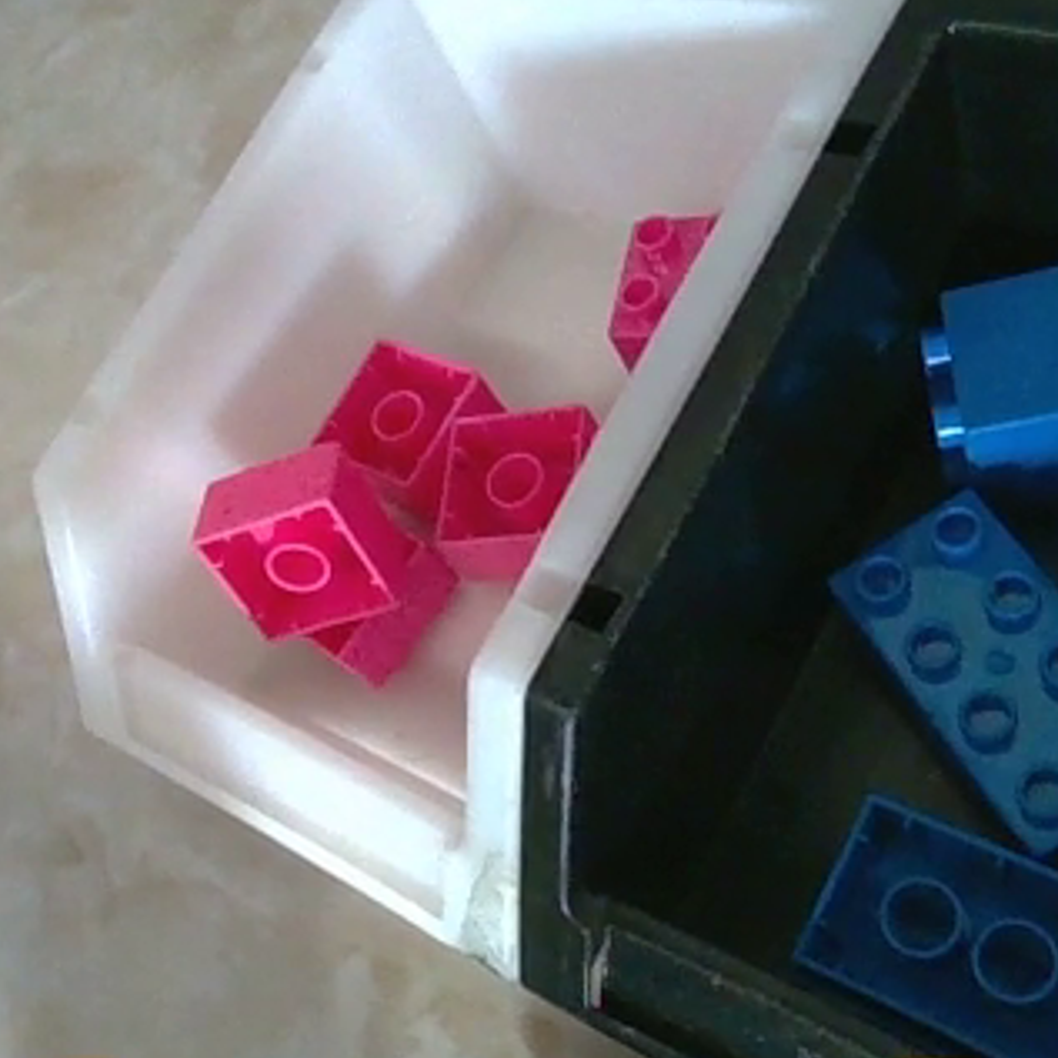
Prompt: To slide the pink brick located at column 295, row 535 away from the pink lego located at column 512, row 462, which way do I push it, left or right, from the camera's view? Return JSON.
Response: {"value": "left"}

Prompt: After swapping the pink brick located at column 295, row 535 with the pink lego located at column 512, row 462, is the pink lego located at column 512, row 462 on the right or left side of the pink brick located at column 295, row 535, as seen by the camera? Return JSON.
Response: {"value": "left"}

